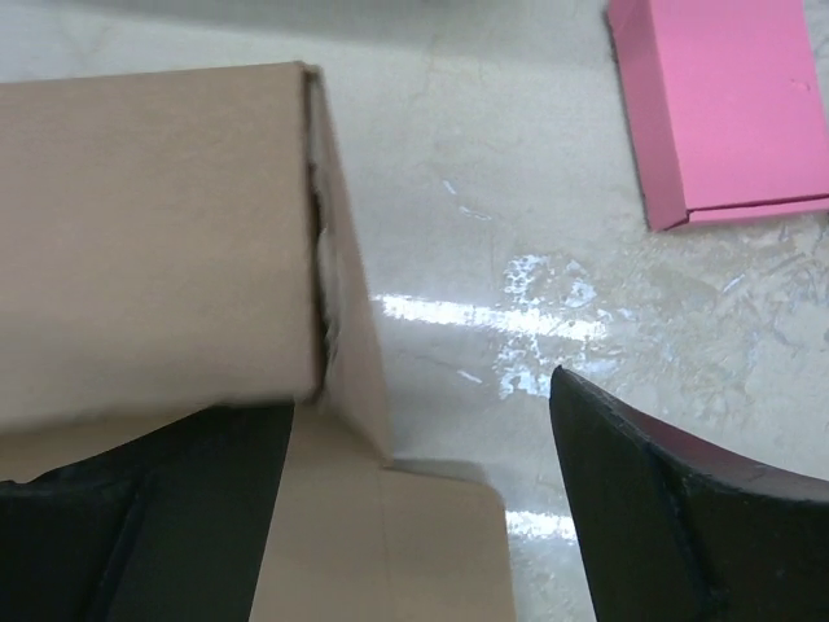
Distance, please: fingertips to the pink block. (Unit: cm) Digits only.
21.9
